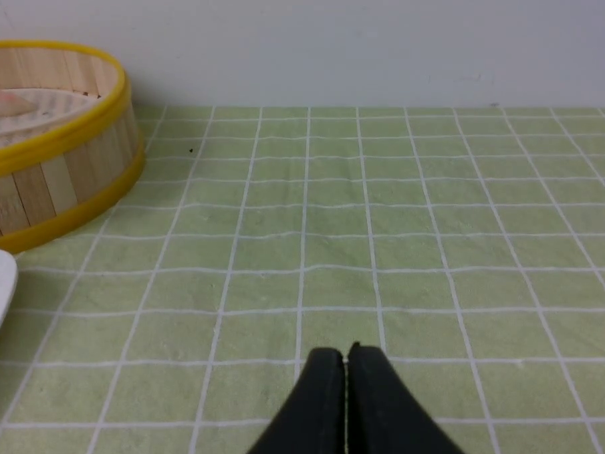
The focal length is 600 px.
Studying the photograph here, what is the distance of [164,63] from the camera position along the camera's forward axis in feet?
1.97

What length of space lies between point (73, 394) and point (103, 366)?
2.2cm

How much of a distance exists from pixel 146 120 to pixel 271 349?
1.109 ft

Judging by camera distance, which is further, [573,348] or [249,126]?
[249,126]

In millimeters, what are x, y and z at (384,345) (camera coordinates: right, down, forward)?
(46, 66, 336)

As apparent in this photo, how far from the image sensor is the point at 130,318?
361 millimetres

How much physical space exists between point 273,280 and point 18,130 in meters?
0.26

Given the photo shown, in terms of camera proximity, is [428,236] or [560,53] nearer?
[428,236]

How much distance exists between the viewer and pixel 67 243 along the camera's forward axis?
16.72 inches

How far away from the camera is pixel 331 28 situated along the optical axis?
0.57 m

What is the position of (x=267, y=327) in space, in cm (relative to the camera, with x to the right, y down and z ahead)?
(-2.0, 5.8, 35.1)

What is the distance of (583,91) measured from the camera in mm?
591

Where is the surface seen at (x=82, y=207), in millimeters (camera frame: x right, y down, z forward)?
(-157, -14, 442)

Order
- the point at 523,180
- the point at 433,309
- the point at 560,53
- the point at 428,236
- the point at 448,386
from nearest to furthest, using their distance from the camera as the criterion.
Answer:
the point at 448,386, the point at 433,309, the point at 428,236, the point at 523,180, the point at 560,53

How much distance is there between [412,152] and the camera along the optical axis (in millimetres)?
526

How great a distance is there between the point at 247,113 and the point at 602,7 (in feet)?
1.12

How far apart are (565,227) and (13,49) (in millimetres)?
505

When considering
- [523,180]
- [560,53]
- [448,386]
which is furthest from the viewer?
[560,53]

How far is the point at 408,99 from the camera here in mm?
607

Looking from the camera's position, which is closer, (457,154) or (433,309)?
(433,309)

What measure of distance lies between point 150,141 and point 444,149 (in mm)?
265

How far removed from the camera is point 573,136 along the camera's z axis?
1.792 feet

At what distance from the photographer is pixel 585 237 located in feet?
1.36
